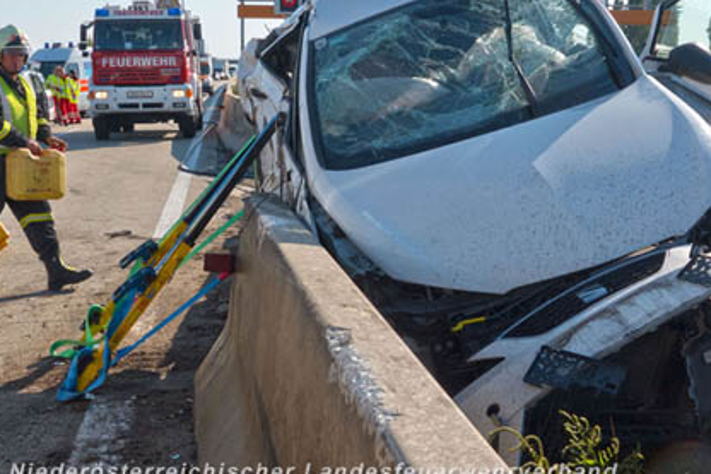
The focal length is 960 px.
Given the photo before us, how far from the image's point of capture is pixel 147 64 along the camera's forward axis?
22.3 metres

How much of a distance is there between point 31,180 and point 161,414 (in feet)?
10.9

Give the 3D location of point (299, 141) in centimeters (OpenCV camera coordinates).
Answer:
(-28, -47, 475)

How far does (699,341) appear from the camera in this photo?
3.03 m

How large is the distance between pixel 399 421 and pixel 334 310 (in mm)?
768

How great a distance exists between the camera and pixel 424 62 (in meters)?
4.73

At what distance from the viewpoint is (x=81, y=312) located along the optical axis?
637 cm

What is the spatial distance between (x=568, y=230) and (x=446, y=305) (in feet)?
1.68

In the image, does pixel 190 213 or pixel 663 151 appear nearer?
pixel 663 151

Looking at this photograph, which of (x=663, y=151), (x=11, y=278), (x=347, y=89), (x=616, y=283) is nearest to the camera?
(x=616, y=283)

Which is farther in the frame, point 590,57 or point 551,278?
point 590,57

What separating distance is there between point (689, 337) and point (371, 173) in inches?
60.3

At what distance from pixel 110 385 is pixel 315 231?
157 centimetres

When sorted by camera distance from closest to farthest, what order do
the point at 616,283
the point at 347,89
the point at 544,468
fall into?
1. the point at 544,468
2. the point at 616,283
3. the point at 347,89

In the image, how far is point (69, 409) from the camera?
450 cm

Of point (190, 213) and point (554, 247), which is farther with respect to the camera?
point (190, 213)

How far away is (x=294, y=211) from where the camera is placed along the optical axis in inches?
180

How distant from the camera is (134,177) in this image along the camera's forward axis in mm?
14533

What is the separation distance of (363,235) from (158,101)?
1943 centimetres

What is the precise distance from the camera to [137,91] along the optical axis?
22144 millimetres

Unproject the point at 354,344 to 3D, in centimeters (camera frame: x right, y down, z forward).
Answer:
(0, 26, 232)

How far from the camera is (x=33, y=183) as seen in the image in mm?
7097

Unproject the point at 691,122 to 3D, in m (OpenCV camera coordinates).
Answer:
(1.50, -0.51, 4.26)
